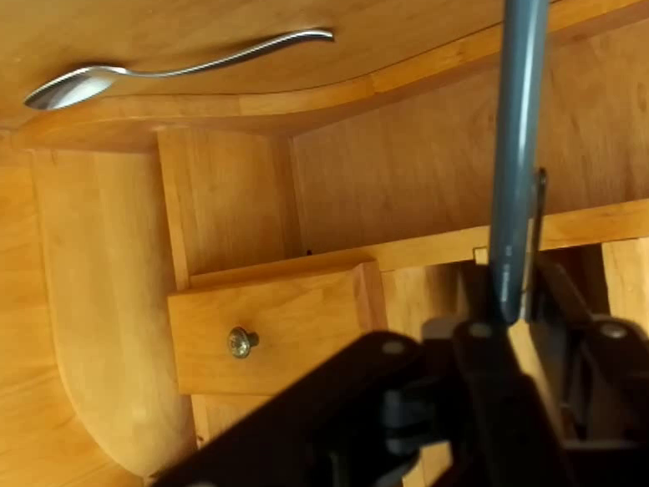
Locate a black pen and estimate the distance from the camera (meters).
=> (522, 119), 0.14 m
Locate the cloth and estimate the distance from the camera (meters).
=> I can't find the cloth in this picture.
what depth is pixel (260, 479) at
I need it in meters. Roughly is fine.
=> 0.09 m.
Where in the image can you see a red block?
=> The camera can't see the red block from here.
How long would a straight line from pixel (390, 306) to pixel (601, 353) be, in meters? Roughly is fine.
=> 0.27 m.
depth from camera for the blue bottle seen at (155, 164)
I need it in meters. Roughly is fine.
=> This image doesn't seem to have a blue bottle in it.
